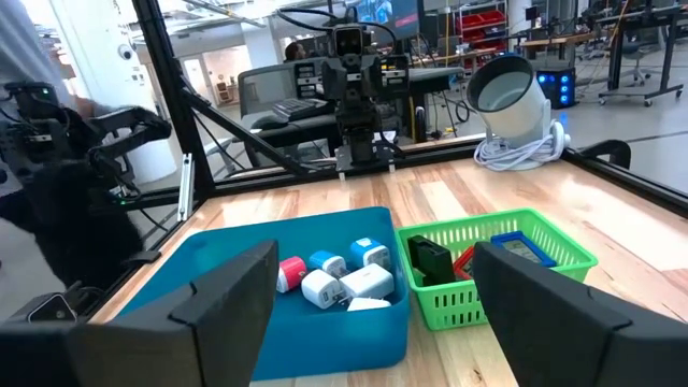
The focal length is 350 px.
In this picture, how far from the camera is the point at 511,152 in metres?
0.637 m
Determine the additional camera distance of the point at 629,86 over the point at 319,262. Report lengths in metres.
3.378 m
In this photo, does the point at 249,318 lie less than 0.1 m from the point the shot was taken from? Answer yes or no.
yes
Length of the straight line joining the point at 629,86 and the point at 249,318 in metres?
4.984 m
Need depth of the point at 625,127 from the camera. Report lengths in metres.
3.301 m
